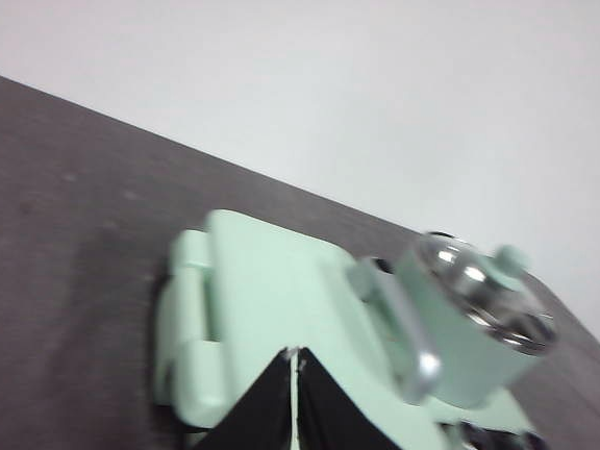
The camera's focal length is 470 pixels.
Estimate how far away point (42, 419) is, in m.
0.30
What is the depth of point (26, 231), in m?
0.42
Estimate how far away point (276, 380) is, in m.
0.10
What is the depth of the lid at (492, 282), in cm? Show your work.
Physical size ≈ 14.7 cm
Endpoints: (443, 233), (552, 342)
Apparent size = √((552 - 443)² + (342 - 233)²) = 154 px
Distance from the camera = focal length × physical size / apparent size = 470 × 14.7 / 154 = 44.9 cm
